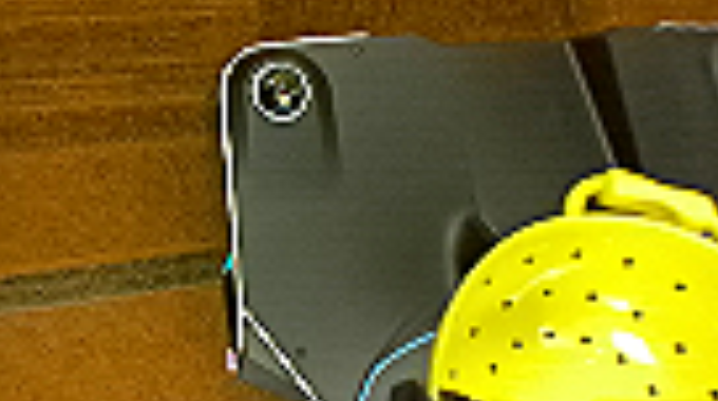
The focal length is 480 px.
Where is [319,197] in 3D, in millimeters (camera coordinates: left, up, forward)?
(36, 2, 432)

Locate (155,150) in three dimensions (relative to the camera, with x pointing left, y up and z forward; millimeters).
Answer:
(294, 73, 679)

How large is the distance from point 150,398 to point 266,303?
1.228ft

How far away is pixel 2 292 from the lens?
0.622 meters

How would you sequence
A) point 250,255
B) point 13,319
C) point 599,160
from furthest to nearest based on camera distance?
point 13,319
point 599,160
point 250,255

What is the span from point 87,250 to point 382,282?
0.456m

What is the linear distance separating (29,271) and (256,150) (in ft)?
1.415

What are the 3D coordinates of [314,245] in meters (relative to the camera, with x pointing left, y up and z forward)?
(0.040, -0.040, 0.422)

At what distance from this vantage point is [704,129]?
0.547 m

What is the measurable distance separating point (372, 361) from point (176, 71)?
20.42 inches

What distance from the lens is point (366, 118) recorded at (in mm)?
456

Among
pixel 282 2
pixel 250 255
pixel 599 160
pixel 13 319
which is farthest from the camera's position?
pixel 282 2

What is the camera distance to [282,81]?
44.2 centimetres

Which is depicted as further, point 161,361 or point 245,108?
point 161,361

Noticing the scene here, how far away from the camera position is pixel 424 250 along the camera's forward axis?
43.8 cm

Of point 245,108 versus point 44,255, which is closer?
point 245,108

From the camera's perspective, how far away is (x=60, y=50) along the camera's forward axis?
0.662 m

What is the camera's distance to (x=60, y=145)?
0.652 m

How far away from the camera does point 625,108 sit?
0.534m

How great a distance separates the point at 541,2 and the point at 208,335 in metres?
0.773

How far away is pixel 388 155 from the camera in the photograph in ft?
1.487

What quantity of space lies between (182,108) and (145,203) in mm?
148

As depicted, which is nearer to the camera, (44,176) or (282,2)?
(44,176)
